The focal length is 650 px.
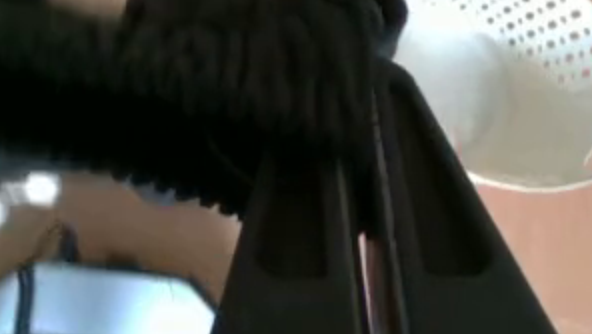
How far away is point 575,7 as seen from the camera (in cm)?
107.5

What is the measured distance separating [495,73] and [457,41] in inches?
3.99

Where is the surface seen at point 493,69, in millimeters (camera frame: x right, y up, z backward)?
(404, 202, -1322)

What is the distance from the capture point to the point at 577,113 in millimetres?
1126

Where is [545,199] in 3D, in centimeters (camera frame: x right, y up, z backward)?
(52.3, -6.5, -137.7)

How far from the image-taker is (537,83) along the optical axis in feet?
4.068

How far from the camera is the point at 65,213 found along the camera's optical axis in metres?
1.215

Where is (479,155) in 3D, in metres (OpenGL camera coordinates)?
(0.359, 0.026, -1.282)

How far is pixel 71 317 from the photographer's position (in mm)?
985

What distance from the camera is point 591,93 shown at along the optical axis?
110.5cm

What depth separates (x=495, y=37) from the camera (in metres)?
1.309

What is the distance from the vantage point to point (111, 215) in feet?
4.025

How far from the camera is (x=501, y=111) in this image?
1.309 meters
